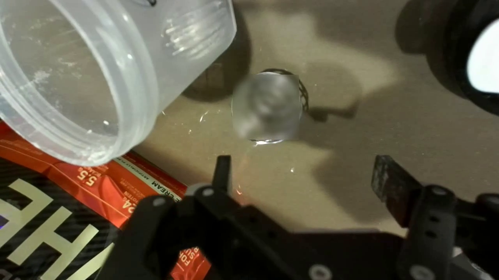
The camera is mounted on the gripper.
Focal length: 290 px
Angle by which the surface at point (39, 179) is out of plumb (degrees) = 5
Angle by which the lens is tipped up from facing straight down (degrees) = 41
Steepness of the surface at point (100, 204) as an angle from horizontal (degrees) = 65
